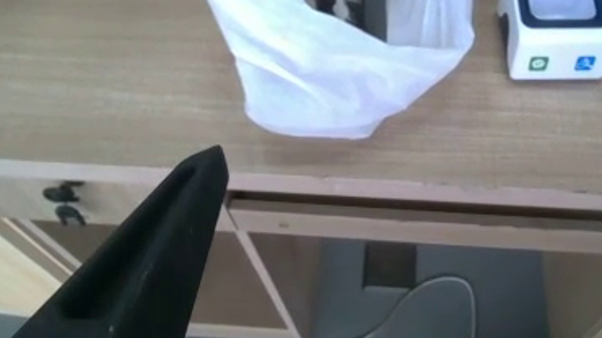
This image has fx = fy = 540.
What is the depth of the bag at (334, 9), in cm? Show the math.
Real size ≈ 23.7 cm
Edge pixels: (212, 9), (471, 9)
Apparent size = 471 − 212 = 259 px
Depth = focal length × real size / apparent size = 540 × 23.7 / 259 = 49.4 cm
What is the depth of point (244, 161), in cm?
49.1
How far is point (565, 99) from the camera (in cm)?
52.9
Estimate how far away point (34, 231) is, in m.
0.702
